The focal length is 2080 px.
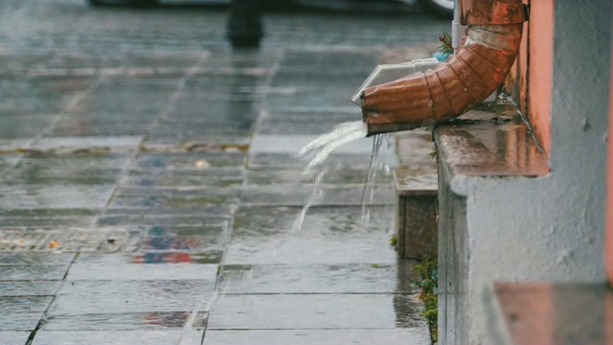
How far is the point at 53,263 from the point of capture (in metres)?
11.3

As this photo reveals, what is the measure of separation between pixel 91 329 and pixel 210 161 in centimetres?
592

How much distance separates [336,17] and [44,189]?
741 inches

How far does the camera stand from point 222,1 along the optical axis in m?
36.1

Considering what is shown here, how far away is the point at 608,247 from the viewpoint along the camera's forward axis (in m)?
6.34

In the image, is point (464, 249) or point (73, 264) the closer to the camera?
point (464, 249)

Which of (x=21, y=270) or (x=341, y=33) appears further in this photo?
(x=341, y=33)

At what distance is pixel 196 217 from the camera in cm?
1287

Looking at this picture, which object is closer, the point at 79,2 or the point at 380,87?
the point at 380,87

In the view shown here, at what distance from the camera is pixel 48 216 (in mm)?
12930

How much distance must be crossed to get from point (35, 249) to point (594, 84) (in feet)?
19.6

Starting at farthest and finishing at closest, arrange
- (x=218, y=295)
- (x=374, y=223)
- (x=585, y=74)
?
(x=374, y=223), (x=218, y=295), (x=585, y=74)

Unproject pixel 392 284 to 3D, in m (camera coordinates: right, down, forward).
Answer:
(0.44, 0.57, 10.66)

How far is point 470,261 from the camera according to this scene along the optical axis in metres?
6.42

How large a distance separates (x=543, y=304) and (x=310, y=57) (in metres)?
19.3

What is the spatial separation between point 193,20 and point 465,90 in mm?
25197

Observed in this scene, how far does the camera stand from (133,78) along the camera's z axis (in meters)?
22.1

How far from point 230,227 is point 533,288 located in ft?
21.8

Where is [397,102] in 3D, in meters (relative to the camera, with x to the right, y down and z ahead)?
(0.31, -0.24, 7.20)

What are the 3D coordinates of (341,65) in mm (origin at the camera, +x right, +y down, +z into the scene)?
(391, -1194, 23281)

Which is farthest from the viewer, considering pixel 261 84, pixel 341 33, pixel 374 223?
pixel 341 33

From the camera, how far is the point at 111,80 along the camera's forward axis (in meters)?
21.8

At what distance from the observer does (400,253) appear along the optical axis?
11.3m
